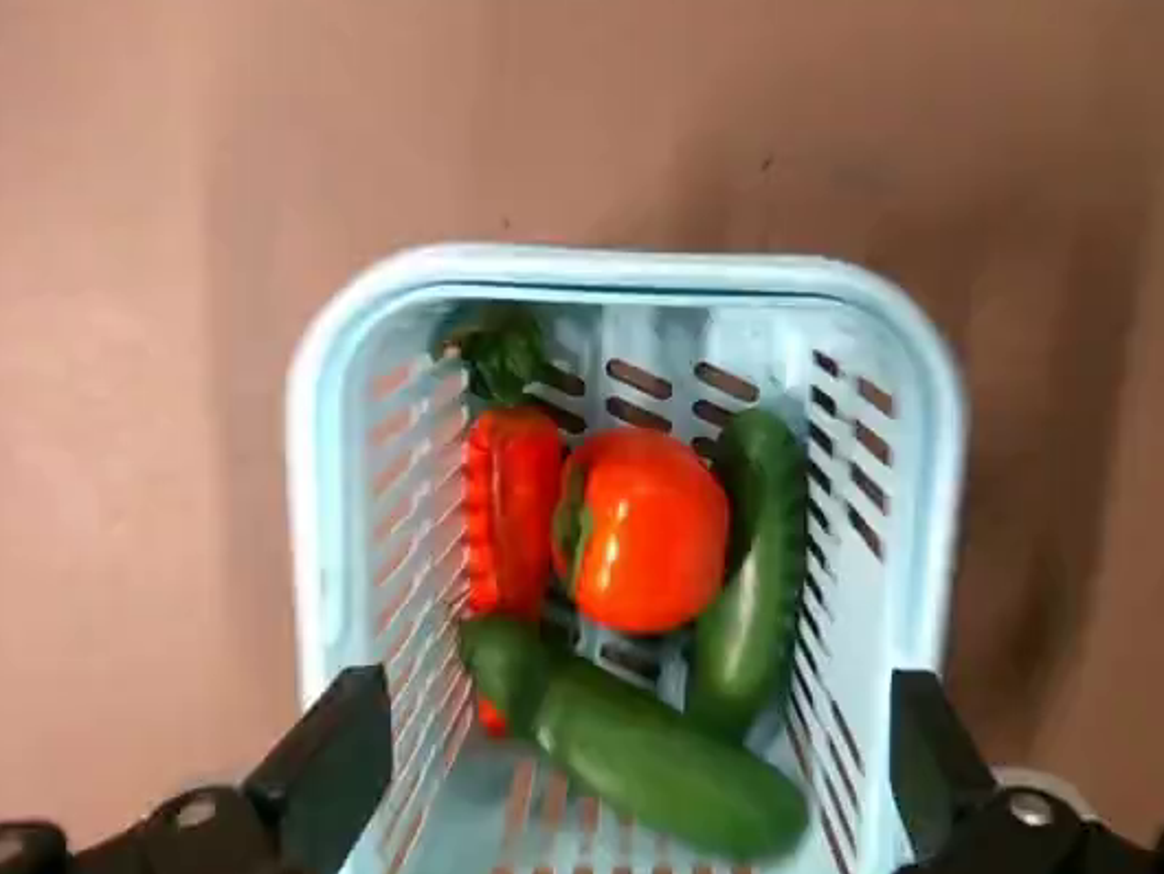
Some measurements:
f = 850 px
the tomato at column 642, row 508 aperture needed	7.2 cm
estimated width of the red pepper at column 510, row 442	3.8 cm
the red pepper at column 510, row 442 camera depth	36.8 cm
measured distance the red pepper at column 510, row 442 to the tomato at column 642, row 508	6.8 cm
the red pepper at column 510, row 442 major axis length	9.3 cm
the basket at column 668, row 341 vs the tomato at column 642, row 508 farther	the basket
